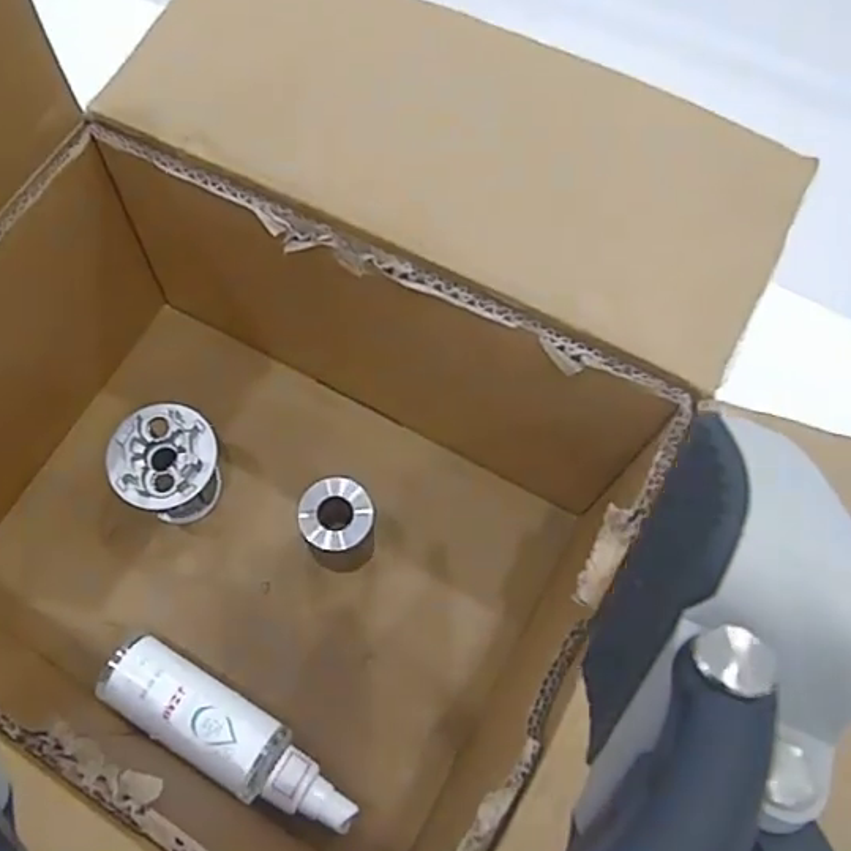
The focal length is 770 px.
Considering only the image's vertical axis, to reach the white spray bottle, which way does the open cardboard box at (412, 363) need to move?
down

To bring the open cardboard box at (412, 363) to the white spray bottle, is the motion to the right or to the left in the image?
left

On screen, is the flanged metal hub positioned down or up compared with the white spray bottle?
up

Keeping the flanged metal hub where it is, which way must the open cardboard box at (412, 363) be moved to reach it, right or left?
left

